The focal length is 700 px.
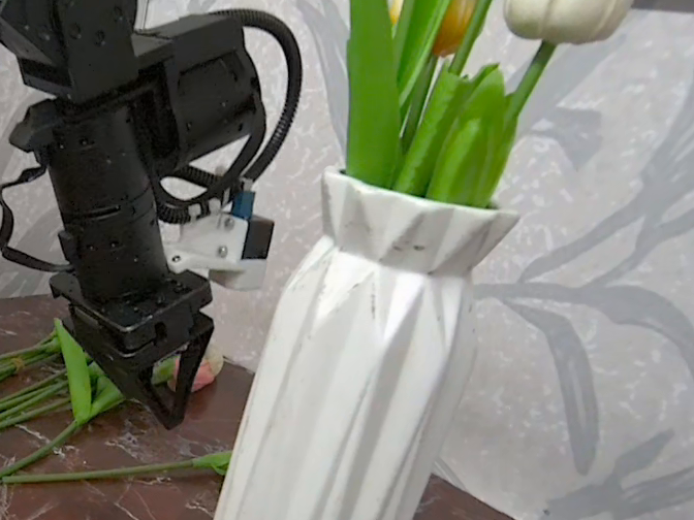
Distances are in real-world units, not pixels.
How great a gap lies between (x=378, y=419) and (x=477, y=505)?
0.367m

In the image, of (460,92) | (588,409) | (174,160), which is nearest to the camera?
(460,92)

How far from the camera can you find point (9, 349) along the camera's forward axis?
61.5 centimetres

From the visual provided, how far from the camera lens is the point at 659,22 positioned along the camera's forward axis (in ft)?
2.054

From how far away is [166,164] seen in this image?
1.374 ft

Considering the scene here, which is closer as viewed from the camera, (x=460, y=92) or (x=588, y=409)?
(x=460, y=92)

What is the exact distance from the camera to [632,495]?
2.054ft

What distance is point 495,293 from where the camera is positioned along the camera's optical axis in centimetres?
67.7

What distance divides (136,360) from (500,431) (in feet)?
1.230

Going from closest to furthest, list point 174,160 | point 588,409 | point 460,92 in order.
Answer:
point 460,92 < point 174,160 < point 588,409

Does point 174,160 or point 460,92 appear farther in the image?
point 174,160

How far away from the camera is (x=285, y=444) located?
29.2 cm

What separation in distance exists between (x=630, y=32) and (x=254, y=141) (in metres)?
0.305

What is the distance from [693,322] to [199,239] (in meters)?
0.354

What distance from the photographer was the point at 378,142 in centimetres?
28.6

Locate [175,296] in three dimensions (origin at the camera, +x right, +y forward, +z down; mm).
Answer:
(-100, 415, 19)

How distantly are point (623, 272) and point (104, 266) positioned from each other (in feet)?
1.323

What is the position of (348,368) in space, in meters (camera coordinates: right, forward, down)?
(-0.001, 0.286, 0.040)

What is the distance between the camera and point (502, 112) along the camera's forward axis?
0.297 metres

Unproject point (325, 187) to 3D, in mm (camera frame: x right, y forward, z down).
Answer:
(-11, 289, -25)

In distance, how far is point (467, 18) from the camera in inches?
12.36

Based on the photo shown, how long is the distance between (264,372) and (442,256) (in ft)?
0.253
